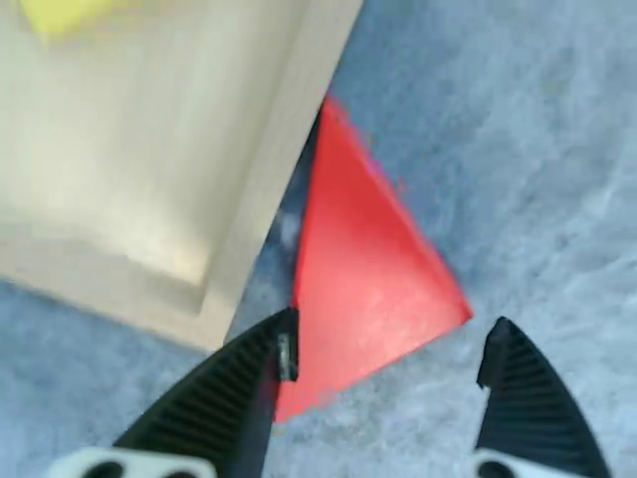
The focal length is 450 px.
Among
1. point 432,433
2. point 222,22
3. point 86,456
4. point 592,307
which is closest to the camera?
point 86,456

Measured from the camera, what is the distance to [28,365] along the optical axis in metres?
0.143

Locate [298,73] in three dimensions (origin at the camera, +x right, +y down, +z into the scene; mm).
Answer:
(-7, -37, 101)

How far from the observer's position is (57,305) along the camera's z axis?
0.134 m

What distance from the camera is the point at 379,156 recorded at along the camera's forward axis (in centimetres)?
11.4

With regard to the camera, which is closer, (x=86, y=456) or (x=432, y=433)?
(x=86, y=456)

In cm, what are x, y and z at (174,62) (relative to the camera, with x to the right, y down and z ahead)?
(-3.6, -4.1, 10.5)

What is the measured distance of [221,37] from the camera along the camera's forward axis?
10.3cm

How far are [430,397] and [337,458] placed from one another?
0.131 feet

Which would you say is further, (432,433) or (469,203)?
(432,433)

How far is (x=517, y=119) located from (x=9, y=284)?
147mm

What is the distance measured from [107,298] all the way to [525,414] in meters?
0.105

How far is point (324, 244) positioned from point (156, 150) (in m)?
0.048

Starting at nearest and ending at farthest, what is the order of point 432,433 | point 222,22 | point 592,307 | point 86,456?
point 86,456 → point 222,22 → point 592,307 → point 432,433

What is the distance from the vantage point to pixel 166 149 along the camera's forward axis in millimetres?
113

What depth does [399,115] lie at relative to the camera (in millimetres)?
109

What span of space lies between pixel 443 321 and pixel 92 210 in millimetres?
97

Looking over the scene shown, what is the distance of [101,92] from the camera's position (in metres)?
0.108

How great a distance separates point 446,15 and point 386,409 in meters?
0.115

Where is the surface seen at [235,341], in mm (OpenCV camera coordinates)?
(-22, 23, 103)

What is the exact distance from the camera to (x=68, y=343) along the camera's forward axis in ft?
0.456

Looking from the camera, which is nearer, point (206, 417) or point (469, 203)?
point (206, 417)

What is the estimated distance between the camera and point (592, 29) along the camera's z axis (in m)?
0.101
